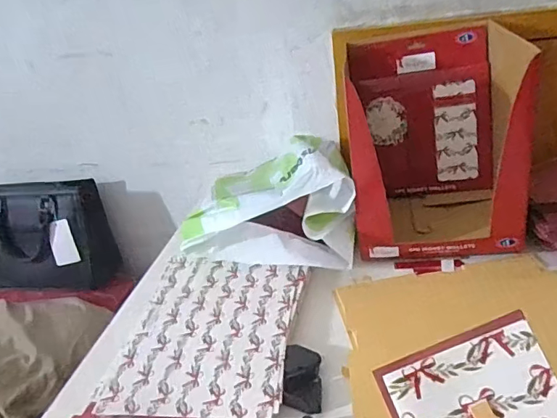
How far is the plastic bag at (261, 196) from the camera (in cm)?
67.4
